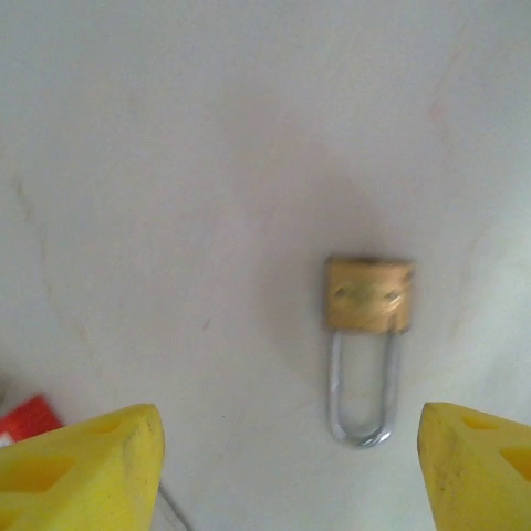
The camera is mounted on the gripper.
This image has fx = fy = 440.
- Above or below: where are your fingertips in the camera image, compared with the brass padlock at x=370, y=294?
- Below.
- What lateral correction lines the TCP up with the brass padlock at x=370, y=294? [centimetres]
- Right by 2.8cm.
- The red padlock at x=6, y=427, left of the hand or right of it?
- Left.
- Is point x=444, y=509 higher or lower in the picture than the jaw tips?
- Lower.
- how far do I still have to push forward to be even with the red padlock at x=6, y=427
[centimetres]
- Around 5.6cm.
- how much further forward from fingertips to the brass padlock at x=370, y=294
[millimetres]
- Around 63mm.
